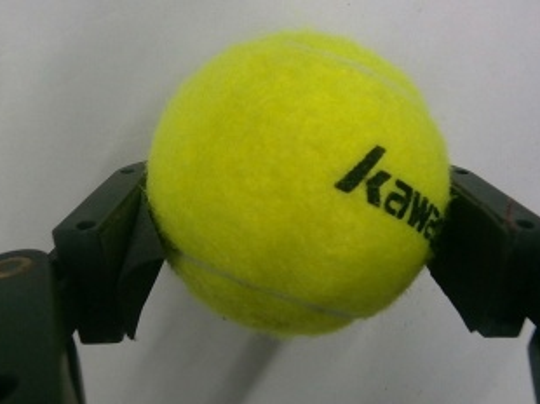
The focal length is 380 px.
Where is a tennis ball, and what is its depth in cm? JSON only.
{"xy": [300, 183], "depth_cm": 6.9}
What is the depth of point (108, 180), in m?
0.094
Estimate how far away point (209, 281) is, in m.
0.077
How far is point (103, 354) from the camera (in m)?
0.127
